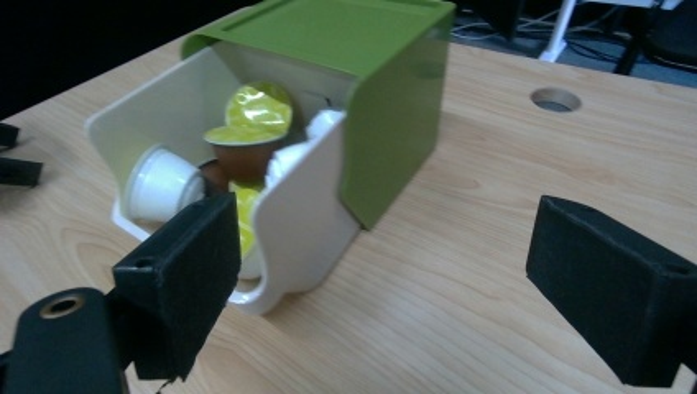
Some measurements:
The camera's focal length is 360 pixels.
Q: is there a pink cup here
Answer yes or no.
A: No
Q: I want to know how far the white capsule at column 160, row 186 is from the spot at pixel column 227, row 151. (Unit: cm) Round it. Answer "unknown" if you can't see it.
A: About 4 cm apart.
